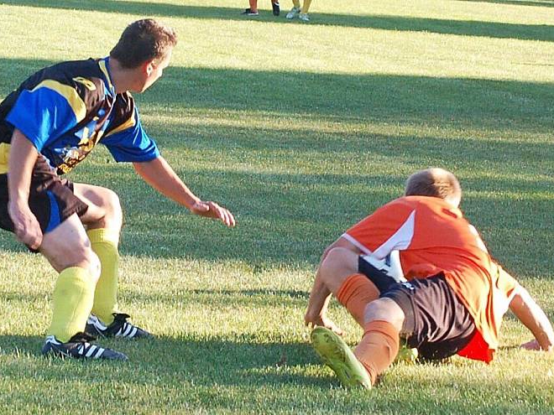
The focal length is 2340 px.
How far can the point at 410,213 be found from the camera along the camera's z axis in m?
9.99

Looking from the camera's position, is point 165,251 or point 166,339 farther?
point 165,251

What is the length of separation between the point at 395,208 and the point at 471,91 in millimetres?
22620

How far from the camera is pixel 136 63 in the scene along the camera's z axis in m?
9.41

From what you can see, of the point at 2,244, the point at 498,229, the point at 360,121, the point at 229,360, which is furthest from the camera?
the point at 360,121

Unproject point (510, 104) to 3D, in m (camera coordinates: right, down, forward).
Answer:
(3.03, -1.34, 30.36)

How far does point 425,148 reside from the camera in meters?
23.0

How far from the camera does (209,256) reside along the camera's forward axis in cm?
1409

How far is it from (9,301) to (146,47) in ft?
7.98

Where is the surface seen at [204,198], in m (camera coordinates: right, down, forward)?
(-0.54, -0.07, 17.54)

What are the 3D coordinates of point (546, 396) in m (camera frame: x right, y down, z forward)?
(1.04, 0.73, 9.08)

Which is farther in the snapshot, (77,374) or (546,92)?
(546,92)

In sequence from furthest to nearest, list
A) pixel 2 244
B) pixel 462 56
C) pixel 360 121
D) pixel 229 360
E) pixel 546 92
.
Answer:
pixel 462 56
pixel 546 92
pixel 360 121
pixel 2 244
pixel 229 360

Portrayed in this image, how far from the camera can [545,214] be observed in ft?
58.0

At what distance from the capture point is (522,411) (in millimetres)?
8606

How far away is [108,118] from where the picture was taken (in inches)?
389

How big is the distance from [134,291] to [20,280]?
62 centimetres

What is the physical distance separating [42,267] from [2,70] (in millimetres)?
18392

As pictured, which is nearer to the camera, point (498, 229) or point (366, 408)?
point (366, 408)

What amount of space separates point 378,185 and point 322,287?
341 inches

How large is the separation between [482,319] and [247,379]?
1.19m

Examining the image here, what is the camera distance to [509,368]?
32.6 feet

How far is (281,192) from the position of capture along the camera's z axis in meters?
18.1
